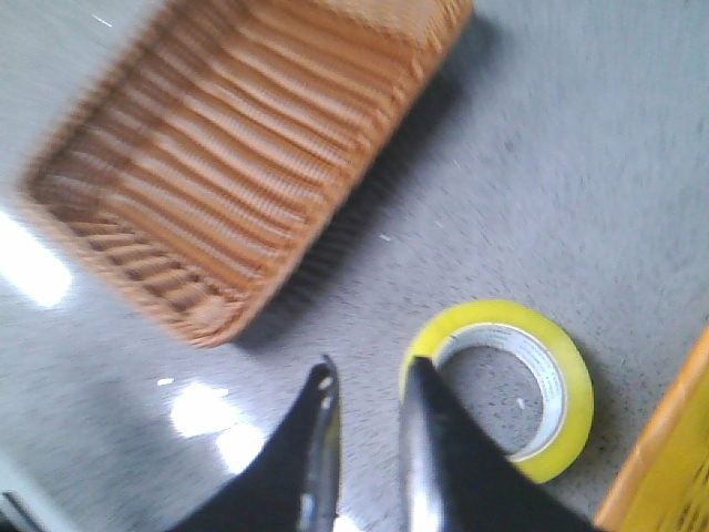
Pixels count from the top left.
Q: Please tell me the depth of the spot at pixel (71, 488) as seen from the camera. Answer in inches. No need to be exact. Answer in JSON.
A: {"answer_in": 16}
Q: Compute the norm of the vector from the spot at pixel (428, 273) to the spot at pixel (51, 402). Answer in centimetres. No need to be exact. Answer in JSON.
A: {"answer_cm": 31}
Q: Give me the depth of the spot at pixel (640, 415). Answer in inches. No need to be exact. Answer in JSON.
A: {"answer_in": 14}
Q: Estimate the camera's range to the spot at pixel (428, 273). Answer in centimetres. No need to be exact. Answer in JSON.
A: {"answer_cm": 41}
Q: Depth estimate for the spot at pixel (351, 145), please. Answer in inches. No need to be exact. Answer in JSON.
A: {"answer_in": 18}
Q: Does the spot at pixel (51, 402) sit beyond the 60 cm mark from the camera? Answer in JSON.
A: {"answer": false}
